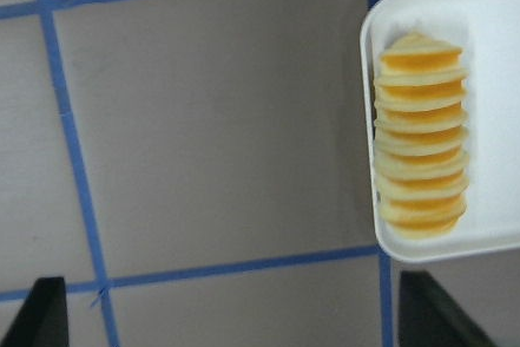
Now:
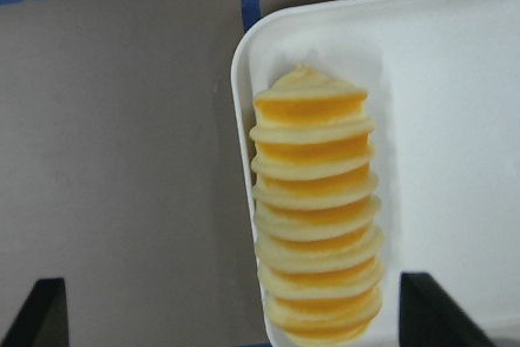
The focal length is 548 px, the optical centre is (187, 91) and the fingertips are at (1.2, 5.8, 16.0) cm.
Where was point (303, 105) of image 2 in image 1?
[419, 58]
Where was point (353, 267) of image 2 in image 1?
[449, 175]
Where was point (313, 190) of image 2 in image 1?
[424, 119]
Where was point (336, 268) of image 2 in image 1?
[438, 176]
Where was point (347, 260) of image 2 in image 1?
[445, 170]
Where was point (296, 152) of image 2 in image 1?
[413, 92]
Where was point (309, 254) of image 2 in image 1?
[419, 166]
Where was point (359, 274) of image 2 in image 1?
[453, 181]
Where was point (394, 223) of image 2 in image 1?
[473, 148]
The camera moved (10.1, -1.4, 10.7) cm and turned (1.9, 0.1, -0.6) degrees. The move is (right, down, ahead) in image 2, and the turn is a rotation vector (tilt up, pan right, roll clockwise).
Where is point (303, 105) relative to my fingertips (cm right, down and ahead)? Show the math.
In image 1: (419, 58)
Lens distortion: small
With the camera's turn undone = (419, 58) rotated by (-1.9, -0.1, 0.6) degrees = (418, 79)
Shift in x = 418 − 303 = 115 px
Pixels from centre = 418 − 187 = 231 px
Depth = (focal length × move right − pixels from centre × move ahead) ÷ shift = (548 × 10.1 − 231 × 10.7) ÷ 115 = (5534.8 − 2471.7) ÷ 115 = 3063.1 ÷ 115 = 26.6 cm
Right of the camera = (x − centre x) × depth ÷ focal length = (303 − 187) × 26.6 ÷ 548 = 5.6 cm
Down from the camera = (y − centre y) × depth ÷ focal length = (105 − 91) × 26.6 ÷ 548 = 0.7 cm
Offset = (right, down, depth) − fingertips = (5.6, 0.7, 26.6) − (1.2, 5.8, 16.0) = (4.4, -5.1, 10.6) cm
Between the fingers? no
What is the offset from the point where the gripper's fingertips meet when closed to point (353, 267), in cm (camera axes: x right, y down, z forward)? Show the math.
In image 1: (449, 175)
Lens distortion: small
With the camera's turn undone = (449, 175) rotated by (-1.9, -0.1, 0.6) degrees = (448, 196)
Shift in x = 448 − 353 = 95 px
Pixels from centre = 448 − 187 = 261 px
Depth = (focal length × move right − pixels from centre × move ahead) ÷ shift = (548 × 10.1 − 261 × 10.7) ÷ 95 = (5534.8 − 2792.7) ÷ 95 = 2742.1 ÷ 95 = 28.9 cm
Right of the camera = (x − centre x) × depth ÷ focal length = (353 − 187) × 28.9 ÷ 548 = 8.8 cm
Down from the camera = (y − centre y) × depth ÷ focal length = (267 − 91) × 28.9 ÷ 548 = 9.3 cm
Offset = (right, down, depth) − fingertips = (8.8, 9.3, 28.9) − (1.2, 5.8, 16.0) = (7.6, 3.5, 12.9) cm
Between the fingers? no
